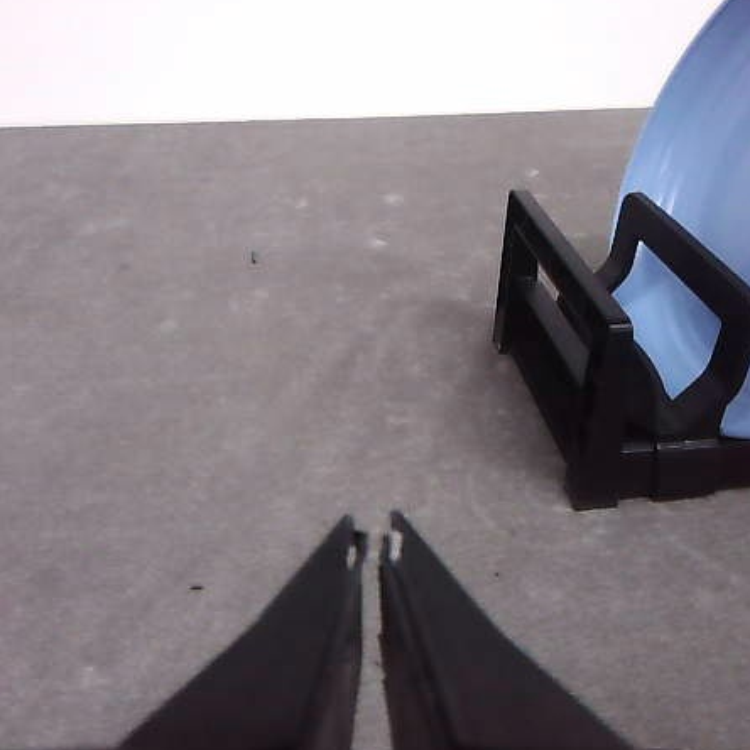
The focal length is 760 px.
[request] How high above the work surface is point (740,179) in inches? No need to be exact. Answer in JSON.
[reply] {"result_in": 3}
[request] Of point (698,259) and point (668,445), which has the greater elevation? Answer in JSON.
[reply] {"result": "point (698,259)"}
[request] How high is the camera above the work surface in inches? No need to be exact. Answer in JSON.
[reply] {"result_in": 8}
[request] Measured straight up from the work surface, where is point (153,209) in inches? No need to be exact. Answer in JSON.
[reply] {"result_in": 0}
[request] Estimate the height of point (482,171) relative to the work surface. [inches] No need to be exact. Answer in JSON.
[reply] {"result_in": 0}
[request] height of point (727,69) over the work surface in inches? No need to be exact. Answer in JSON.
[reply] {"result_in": 5}
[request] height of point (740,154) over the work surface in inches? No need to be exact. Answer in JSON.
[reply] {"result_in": 4}
